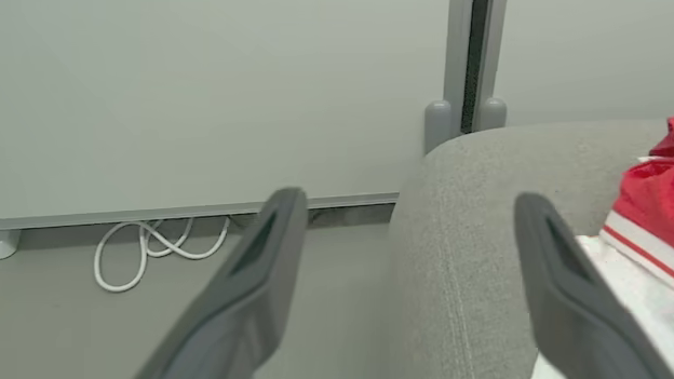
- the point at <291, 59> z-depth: 69.7 centimeters
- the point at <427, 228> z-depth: 39.8 centimeters
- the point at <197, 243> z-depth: 88.6 centimeters
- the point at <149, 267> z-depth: 85.2 centimeters
